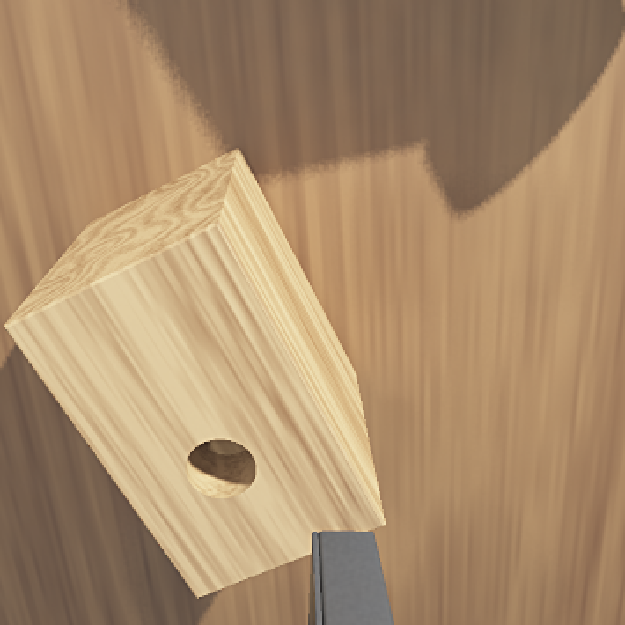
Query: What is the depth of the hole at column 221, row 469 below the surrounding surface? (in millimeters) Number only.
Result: 15
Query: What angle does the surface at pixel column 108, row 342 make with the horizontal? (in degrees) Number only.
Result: 0
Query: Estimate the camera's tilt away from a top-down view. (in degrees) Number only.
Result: 24
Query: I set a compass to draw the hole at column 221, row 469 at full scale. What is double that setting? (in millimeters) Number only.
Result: 13
